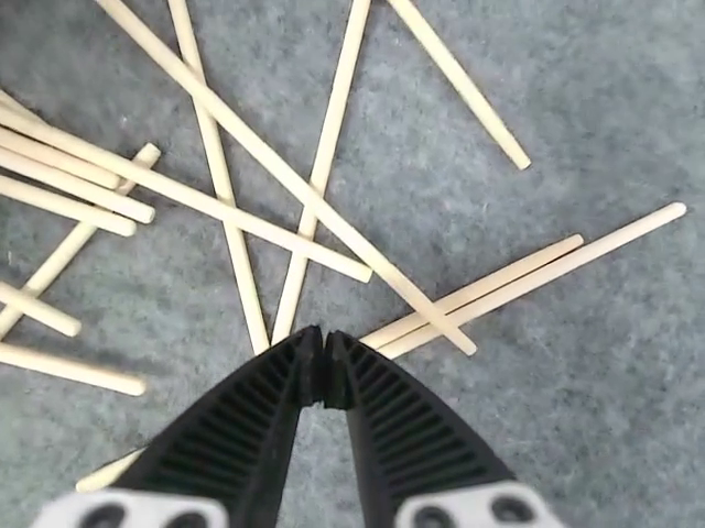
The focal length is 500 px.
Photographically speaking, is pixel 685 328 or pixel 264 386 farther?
pixel 685 328

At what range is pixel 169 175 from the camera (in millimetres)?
172

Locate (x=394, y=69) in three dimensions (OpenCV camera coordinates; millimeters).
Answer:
(17, -68, 179)

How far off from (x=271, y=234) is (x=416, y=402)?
0.090 metres

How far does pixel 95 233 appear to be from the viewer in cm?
17.0

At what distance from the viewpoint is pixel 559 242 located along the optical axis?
0.185 metres

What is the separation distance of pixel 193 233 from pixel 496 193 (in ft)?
0.358

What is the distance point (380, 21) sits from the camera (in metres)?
0.178

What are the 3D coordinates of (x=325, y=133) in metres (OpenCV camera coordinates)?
(-0.008, -0.043, 0.172)

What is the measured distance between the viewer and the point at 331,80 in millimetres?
176

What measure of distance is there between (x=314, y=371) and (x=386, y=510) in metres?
0.045

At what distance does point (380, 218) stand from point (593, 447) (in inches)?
4.61

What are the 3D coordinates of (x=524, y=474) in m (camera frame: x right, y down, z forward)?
(0.065, 0.080, 0.186)

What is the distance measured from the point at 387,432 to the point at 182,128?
12.8 cm

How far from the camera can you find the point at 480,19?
0.181 metres

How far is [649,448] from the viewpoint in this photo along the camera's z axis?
191 millimetres

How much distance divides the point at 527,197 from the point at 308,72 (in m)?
0.091

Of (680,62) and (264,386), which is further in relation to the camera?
(680,62)

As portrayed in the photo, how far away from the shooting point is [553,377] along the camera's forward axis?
0.186 meters

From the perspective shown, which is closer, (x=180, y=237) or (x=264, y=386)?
(x=264, y=386)

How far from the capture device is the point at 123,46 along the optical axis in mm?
170
